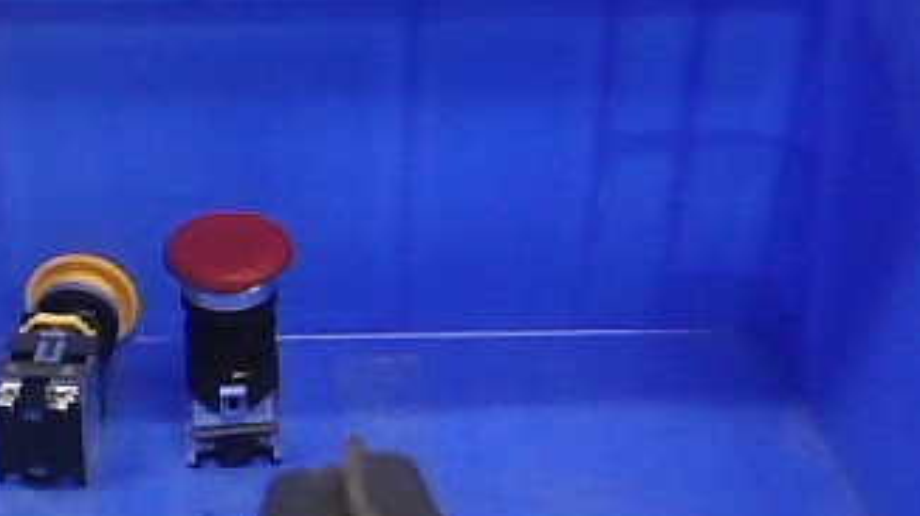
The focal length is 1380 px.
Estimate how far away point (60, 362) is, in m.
0.407
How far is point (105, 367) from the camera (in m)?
0.441
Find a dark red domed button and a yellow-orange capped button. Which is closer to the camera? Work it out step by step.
Dark red domed button: pixel (227, 255), depth ≈ 39.0 cm
Yellow-orange capped button: pixel (77, 272), depth ≈ 45.1 cm
Depths: 39.0 < 45.1
Closer to the camera: dark red domed button
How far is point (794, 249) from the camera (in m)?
0.441
